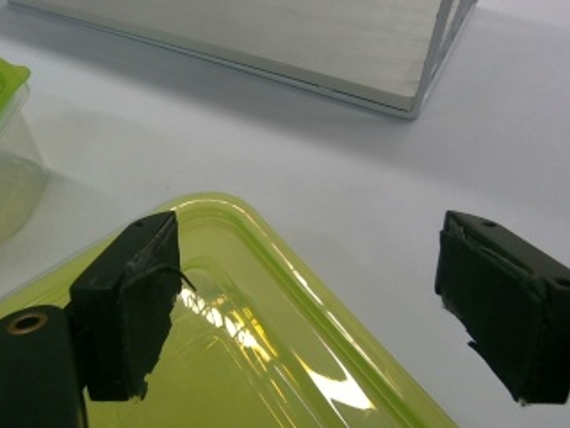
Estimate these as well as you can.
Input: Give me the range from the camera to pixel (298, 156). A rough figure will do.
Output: 22 cm
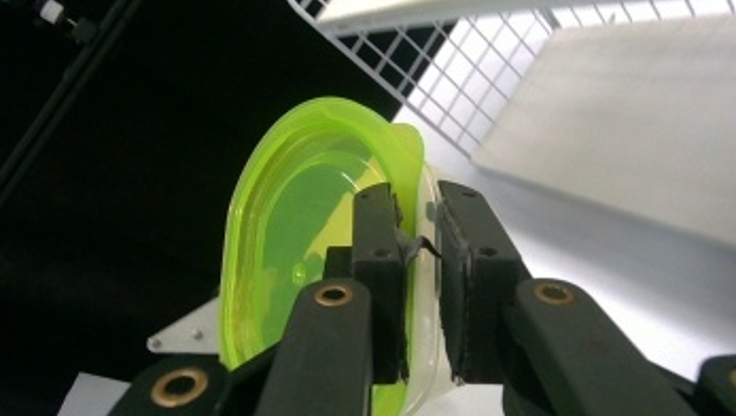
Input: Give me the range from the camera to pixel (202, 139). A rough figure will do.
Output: 118 cm
